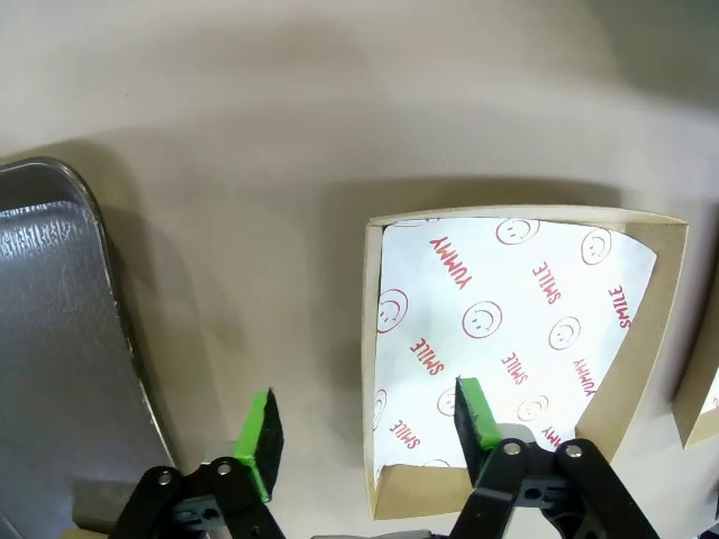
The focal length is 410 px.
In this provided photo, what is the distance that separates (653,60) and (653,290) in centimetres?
10.4

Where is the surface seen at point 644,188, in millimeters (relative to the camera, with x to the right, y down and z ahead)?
(129, -39, 149)

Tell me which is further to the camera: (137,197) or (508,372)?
(508,372)

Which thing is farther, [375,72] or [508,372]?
[508,372]

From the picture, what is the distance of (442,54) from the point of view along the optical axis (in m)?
0.128

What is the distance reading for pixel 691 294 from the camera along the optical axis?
0.565ft

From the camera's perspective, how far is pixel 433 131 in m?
0.137

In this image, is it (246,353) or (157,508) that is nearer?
(157,508)

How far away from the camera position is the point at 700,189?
0.494 feet

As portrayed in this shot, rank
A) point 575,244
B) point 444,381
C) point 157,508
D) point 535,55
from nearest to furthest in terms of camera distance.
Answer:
point 157,508, point 535,55, point 575,244, point 444,381

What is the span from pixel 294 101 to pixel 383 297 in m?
0.079

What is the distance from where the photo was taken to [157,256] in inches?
5.78

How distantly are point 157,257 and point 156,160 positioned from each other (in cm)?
3.8

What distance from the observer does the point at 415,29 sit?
0.124 metres

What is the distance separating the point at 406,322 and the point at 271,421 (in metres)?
0.067

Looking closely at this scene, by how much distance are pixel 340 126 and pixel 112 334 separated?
13.0 centimetres

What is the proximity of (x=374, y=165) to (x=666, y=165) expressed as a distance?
0.138m

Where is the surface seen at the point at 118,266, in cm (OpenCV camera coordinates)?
(-9.9, -0.3, 14.7)

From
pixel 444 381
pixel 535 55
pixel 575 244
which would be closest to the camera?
pixel 535 55

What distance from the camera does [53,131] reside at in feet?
0.408

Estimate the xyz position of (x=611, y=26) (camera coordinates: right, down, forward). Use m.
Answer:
(0.105, -0.104, 0.123)

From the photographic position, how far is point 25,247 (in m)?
0.139

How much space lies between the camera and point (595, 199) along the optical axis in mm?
150
